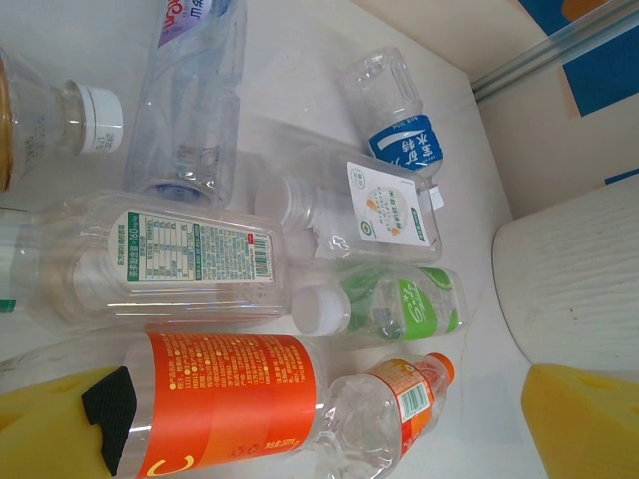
Q: Dragging both straight at the camera, does the orange-labelled bottle located at (230,403) reach it before the green-labelled bottle located at (399,304)?
A: yes
Q: Suppose the frame were flipped horizontally; would the orange-labelled bottle located at (230,403) then be rightward of the green-labelled bottle located at (399,304)?
A: yes
Q: Should the photographer's focus distance for the green-labelled bottle located at (399,304) be set nearer or farther compared with that for the orange-labelled bottle located at (230,403)?
A: farther
Q: If the wrist rolled 180 degrees so the camera is upside down, would the small blue-labelled bottle located at (399,120) show up to the left or right of the orange-labelled bottle located at (230,403)?
A: left
